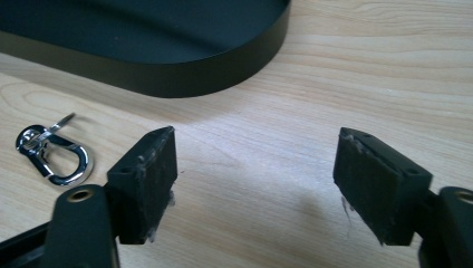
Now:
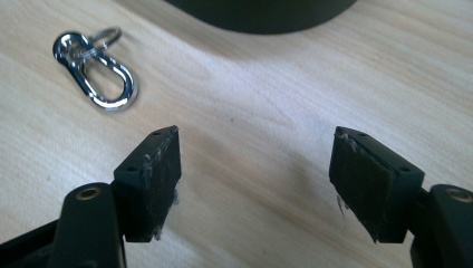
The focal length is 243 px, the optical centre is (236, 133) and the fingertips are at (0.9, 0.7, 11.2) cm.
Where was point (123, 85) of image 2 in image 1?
[79, 160]
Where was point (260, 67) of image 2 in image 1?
[203, 121]
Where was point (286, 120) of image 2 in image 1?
[232, 161]
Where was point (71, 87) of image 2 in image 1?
[32, 173]
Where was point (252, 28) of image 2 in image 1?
[193, 92]
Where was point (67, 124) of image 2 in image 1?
[25, 209]
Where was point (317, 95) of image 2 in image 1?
[258, 134]
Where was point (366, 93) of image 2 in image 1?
[302, 122]
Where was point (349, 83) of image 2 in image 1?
[285, 117]
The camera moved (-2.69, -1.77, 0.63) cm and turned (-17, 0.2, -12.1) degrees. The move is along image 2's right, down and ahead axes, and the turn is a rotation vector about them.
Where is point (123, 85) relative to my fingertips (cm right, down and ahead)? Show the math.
Match in image 1: (79, 160)
Lens distortion: small
Corrected for the turn = (79, 160) rotated by (17, -0.2, 12.1) degrees = (78, 53)
Parallax in x = 78 − 123 = -45 px
Pixels from centre = 78 − 236 = -158 px
Depth = (focal length × move right − pixels from centre × move ahead) ÷ parallax = (243 × (-2.69) − (-158) × 0.63) ÷ (-45) = (-653.67 − (-99.54)) ÷ (-45) = -554.13 ÷ (-45) = 12.3 cm
Right of the camera = (x − centre x) × depth ÷ focal length = (123 − 236) × 12.3 ÷ 243 = -5.7 cm
Down from the camera = (y − centre y) × depth ÷ focal length = (85 − 133) × 12.3 ÷ 243 = -2.4 cm
From the fingertips = (right, down, depth) − fingertips = (-5.7, -2.4, 12.3) − (0.9, 0.7, 11.2) = (-6.6, -3.1, 1.1) cm
Between the fingers? no
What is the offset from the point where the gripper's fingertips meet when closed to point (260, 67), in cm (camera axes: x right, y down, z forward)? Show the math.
Match in image 1: (203, 121)
Lens distortion: small
Corrected for the turn = (203, 121) rotated by (17, -0.2, 12.1) degrees = (211, 38)
Parallax in x = 211 − 260 = -49 px
Pixels from centre = 211 − 236 = -25 px
Depth = (focal length × move right − pixels from centre × move ahead) ÷ parallax = (243 × (-2.69) − (-25) × 0.63) ÷ (-49) = (-653.67 − (-15.75)) ÷ (-49) = -637.92 ÷ (-49) = 13.0 cm
Right of the camera = (x − centre x) × depth ÷ focal length = (260 − 236) × 13.0 ÷ 243 = 1.3 cm
Down from the camera = (y − centre y) × depth ÷ focal length = (67 − 133) × 13.0 ÷ 243 = -3.5 cm
From the fingertips = (right, down, depth) − fingertips = (1.3, -3.5, 13.0) − (0.9, 0.7, 11.2) = (0.4, -4.2, 1.8) cm
Between the fingers? no
